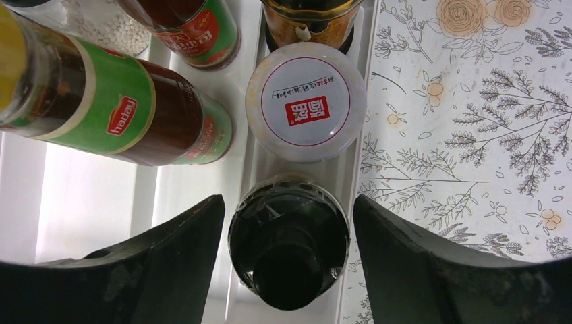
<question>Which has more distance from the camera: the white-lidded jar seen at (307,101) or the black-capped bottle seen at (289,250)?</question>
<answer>The white-lidded jar</answer>
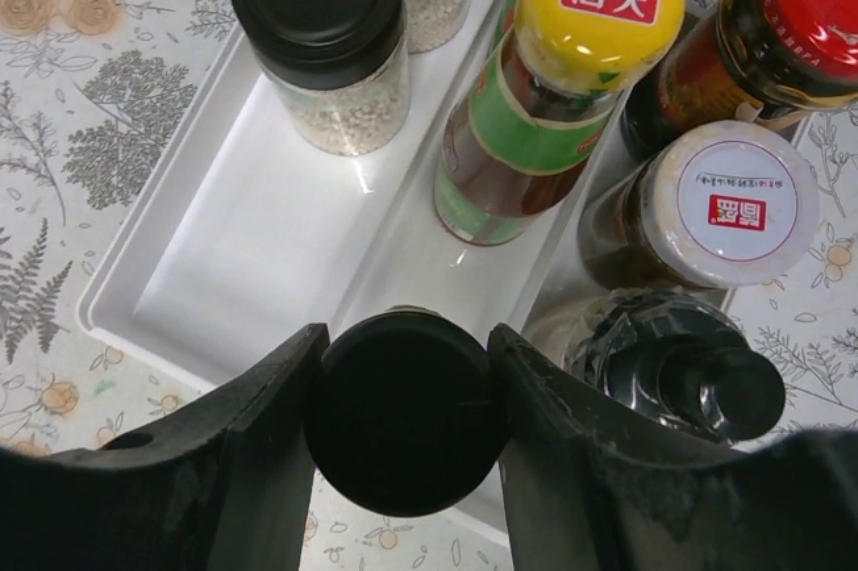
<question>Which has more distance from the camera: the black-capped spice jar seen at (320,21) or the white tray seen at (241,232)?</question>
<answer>The white tray</answer>
